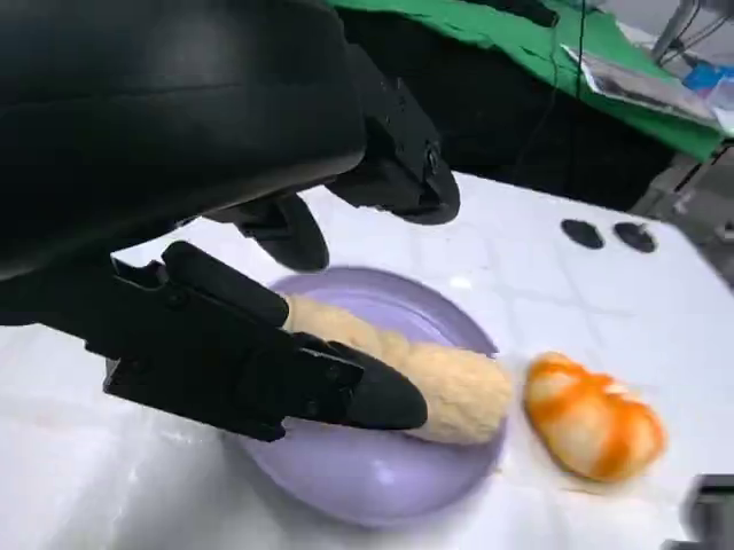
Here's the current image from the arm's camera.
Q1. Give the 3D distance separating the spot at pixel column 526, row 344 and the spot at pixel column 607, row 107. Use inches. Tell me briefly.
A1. Roughly 23.0 in in a straight line.

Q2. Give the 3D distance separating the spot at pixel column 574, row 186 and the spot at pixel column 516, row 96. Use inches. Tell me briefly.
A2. Roughly 8.9 in in a straight line.

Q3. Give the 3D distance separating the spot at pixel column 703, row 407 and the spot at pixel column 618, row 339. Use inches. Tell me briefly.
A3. Roughly 3.4 in in a straight line.

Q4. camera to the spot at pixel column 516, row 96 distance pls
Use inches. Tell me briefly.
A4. Looks like 30.7 in.

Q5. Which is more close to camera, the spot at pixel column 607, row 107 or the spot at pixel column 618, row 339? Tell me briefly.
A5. Pretty sure it's the spot at pixel column 618, row 339.

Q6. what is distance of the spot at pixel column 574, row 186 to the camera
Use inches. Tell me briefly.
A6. Roughly 34.9 in.

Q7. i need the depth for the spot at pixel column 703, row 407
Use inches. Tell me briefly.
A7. The camera is 15.5 in from the spot at pixel column 703, row 407.

